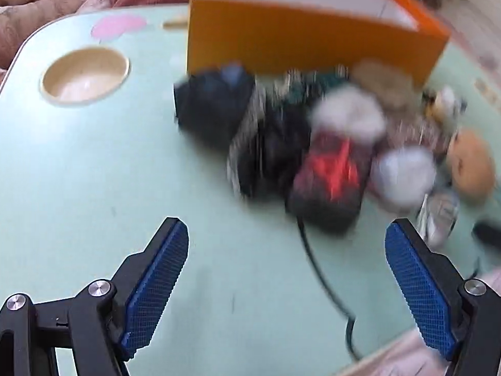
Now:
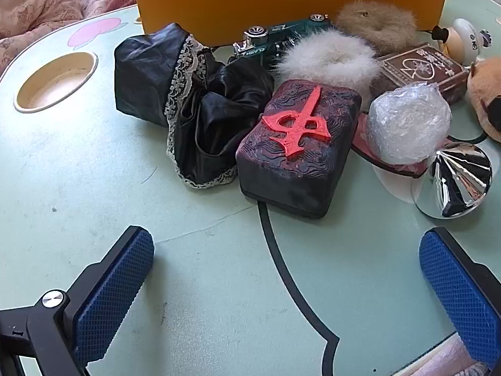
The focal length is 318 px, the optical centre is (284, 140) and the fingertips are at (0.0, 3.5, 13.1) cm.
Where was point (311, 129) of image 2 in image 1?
[346, 175]
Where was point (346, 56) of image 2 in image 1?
[365, 116]
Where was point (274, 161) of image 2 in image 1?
[324, 196]
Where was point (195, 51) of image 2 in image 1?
[260, 96]
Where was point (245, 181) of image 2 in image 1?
[297, 206]
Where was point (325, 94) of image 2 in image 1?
[352, 147]
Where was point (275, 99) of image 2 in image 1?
[316, 144]
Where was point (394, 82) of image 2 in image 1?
[393, 138]
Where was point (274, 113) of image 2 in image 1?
[318, 157]
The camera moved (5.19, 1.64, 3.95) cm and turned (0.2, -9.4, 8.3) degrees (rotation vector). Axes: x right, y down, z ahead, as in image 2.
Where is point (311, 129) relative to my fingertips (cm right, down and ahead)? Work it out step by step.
Match in image 1: (346, 175)
Lens distortion: small
With the camera's turn undone = (346, 175) rotated by (-0.2, 9.4, -8.3) degrees = (407, 164)
Disparity in x = 407 - 311 = 96 px
Pixels from centre = 407 - 284 = 123 px
Depth = (focal length * move right - pixels from centre * move ahead) / disparity = (318 * 5.19 - 123 * 3.95) / 96 = (1650.42 - 485.85) / 96 = 1164.57 / 96 = 12.1 cm
Right of the camera = (x - centre x) * depth / focal length = (311 - 284) * 12.1 / 318 = 1.0 cm
Down from the camera = (y - centre y) * depth / focal length = (129 - 140) * 12.1 / 318 = -0.4 cm
Offset = (right, down, depth) - fingertips = (1.0, -0.4, 12.1) - (0.0, 3.5, 13.1) = (1.0, -3.9, -1.0) cm
Would the fingertips close on that exact spot? no
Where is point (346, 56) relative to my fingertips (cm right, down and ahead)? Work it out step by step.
Match in image 1: (365, 116)
Lens distortion: small
With the camera's turn undone = (365, 116) rotated by (-0.2, 9.4, -8.3) degrees = (419, 100)
Disparity in x = 419 - 346 = 73 px
Pixels from centre = 419 - 284 = 135 px
Depth = (focal length * move right - pixels from centre * move ahead) / disparity = (318 * 5.19 - 135 * 3.95) / 73 = (1650.42 - 533.25) / 73 = 1117.17 / 73 = 15.3 cm
Right of the camera: about 3.1 cm
Down from the camera: about -4.2 cm
Offset = (right, down, depth) - fingertips = (3.1, -4.2, 15.3) - (0.0, 3.5, 13.1) = (3.1, -7.7, 2.2) cm
Would the fingertips close on that exact spot? no
